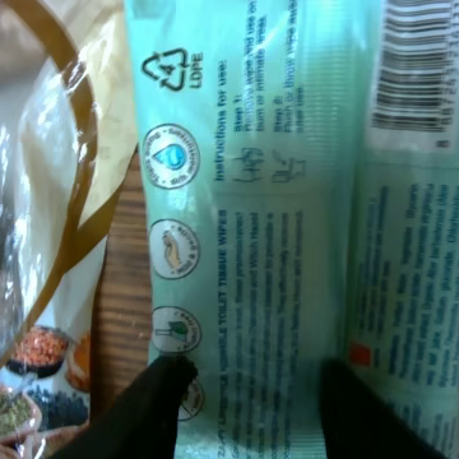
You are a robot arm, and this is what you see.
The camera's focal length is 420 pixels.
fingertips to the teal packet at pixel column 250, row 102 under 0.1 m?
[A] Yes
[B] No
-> [A] Yes
